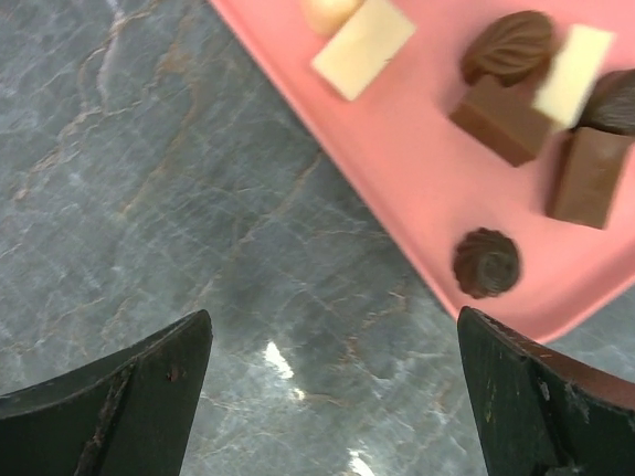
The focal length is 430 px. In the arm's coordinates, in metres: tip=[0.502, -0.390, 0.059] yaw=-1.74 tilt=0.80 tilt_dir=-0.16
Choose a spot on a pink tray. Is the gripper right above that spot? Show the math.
Pink tray: pixel (434, 187)
Spot straight below the gripper: (336, 301)
Gap right in the image ~ 0.041 m
Gap up in the image ~ 0.049 m
Image right, in the arm's axes = (cos(yaw), sin(yaw)) = (cos(-1.74), sin(-1.74)) = (-0.168, -0.986)
Image up, in the arm's axes = (-sin(yaw), cos(yaw)) = (0.986, -0.168)
Move = gap right * image right + gap up * image up = 0.041 * (-0.168, -0.986) + 0.049 * (0.986, -0.168) = (0.041, -0.049) m
New position = tip + move = (0.502, -0.390) + (0.041, -0.049) = (0.543, -0.439) m
Length of the move = sqrt(0.041**2 + (-0.049)**2) = 0.064 m
Lined up (within 0.02 m)? 0.064 >= 0.02, so no
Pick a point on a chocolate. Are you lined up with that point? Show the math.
Chocolate: pixel (485, 264)
Spot straight below the gripper: (336, 301)
Gap right in the image ~ 0.059 m
Gap up in the image ~ 0.017 m
Image right, in the arm's axes = (cos(yaw), sin(yaw)) = (cos(-1.74), sin(-1.74)) = (-0.168, -0.986)
Image up, in the arm's axes = (-sin(yaw), cos(yaw)) = (0.986, -0.168)
Move = gap right * image right + gap up * image up = 0.059 * (-0.168, -0.986) + 0.017 * (0.986, -0.168) = (0.007, -0.061) m
New position = tip + move = (0.502, -0.390) + (0.007, -0.061) = (0.509, -0.451) m
Length of the move = sqrt(0.007**2 + (-0.061)**2) = 0.061 m
Lined up (within 0.02 m)? 0.061 >= 0.02, so no
